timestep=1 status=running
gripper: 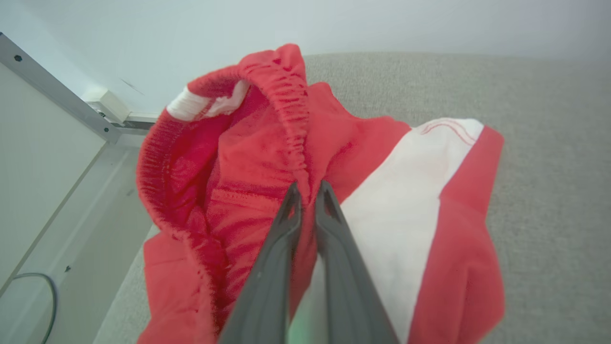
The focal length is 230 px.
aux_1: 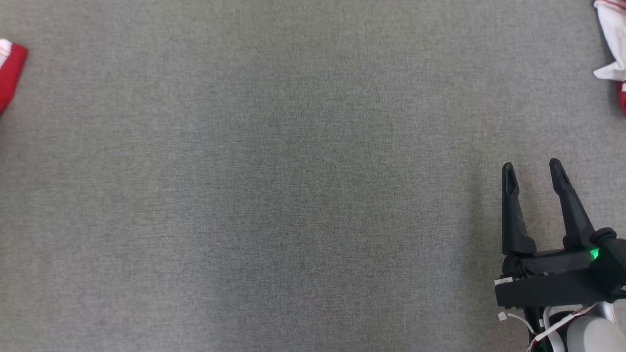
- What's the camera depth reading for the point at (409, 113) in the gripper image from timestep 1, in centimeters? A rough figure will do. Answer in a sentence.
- The point at (409, 113) in the gripper image from timestep 1 sits 18 cm from the camera.
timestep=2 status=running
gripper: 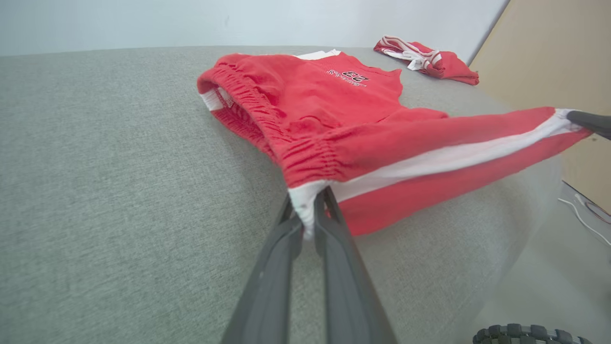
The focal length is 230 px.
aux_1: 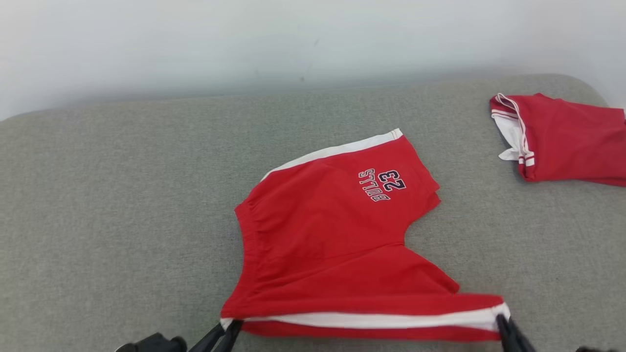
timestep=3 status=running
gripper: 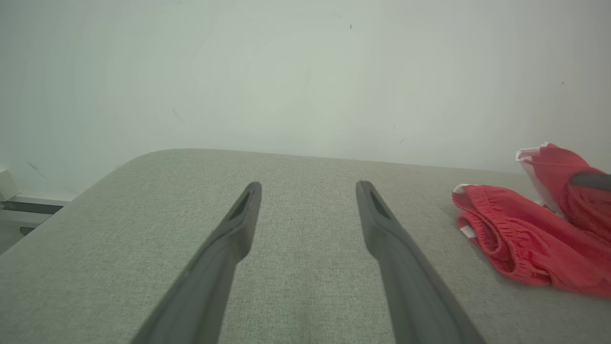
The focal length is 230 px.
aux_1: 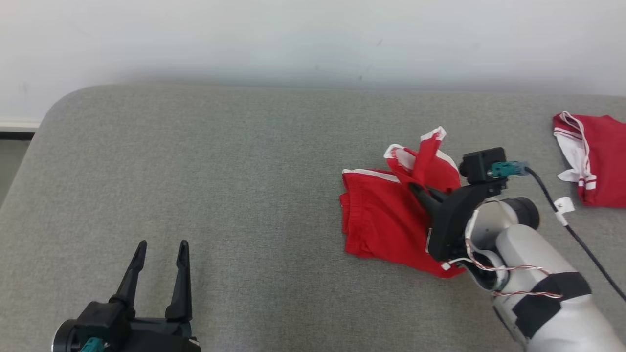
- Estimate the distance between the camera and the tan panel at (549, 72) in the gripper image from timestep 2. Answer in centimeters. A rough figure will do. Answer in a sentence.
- The distance from the camera to the tan panel at (549, 72) in the gripper image from timestep 2 is 98 cm.
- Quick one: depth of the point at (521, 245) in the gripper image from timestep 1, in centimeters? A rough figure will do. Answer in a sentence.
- The distance from the camera to the point at (521, 245) in the gripper image from timestep 1 comes out to 12 cm.
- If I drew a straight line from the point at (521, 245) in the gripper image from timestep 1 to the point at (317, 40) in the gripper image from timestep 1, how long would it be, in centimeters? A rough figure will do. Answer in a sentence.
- The distance of the point at (521, 245) in the gripper image from timestep 1 from the point at (317, 40) in the gripper image from timestep 1 is about 37 cm.
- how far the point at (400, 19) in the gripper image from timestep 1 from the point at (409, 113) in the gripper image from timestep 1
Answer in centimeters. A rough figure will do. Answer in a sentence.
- The point at (400, 19) in the gripper image from timestep 1 and the point at (409, 113) in the gripper image from timestep 1 are 22 cm apart.
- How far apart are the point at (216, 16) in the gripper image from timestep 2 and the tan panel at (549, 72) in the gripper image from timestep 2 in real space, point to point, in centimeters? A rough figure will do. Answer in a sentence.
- Going straight from the point at (216, 16) in the gripper image from timestep 2 to the tan panel at (549, 72) in the gripper image from timestep 2 covers 138 cm.
